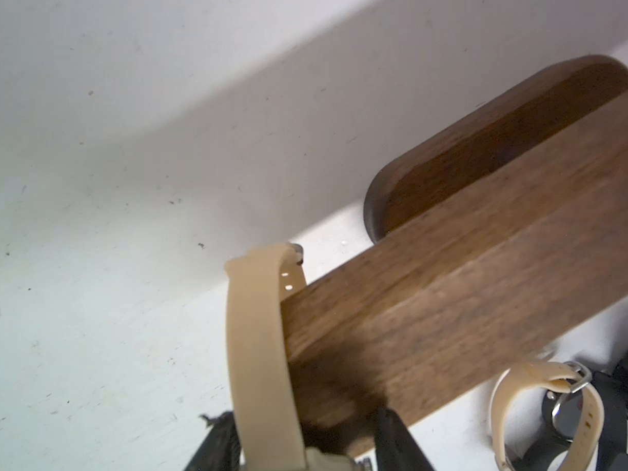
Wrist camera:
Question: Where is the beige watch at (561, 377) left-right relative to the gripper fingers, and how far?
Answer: 0.131 meters right

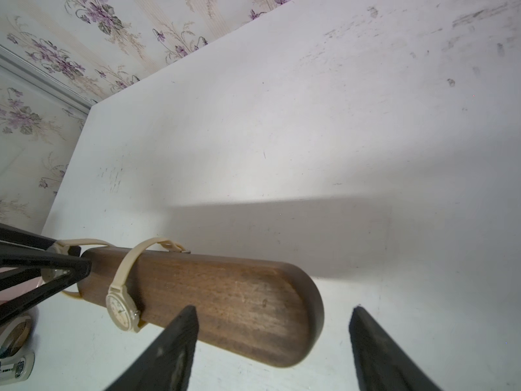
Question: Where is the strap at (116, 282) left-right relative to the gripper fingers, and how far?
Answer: 0.121 meters left

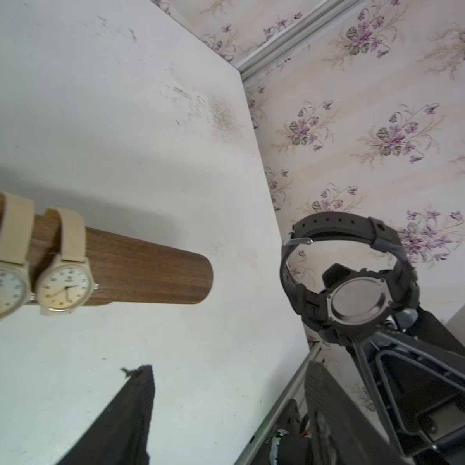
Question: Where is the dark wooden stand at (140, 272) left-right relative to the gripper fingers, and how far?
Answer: 0.077 meters left

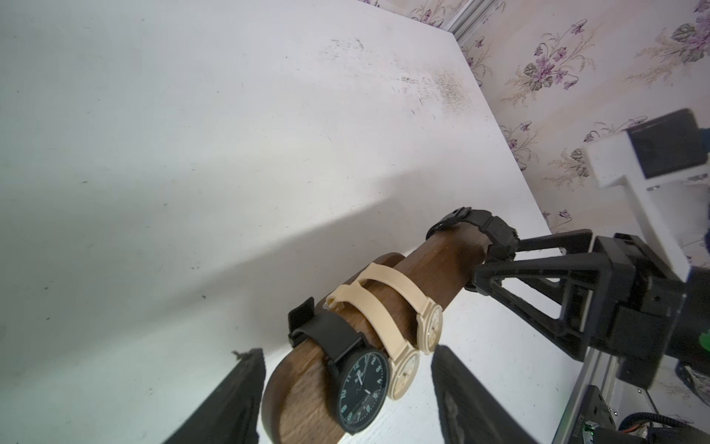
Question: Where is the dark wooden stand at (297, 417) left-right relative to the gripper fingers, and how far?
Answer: 0.027 meters left

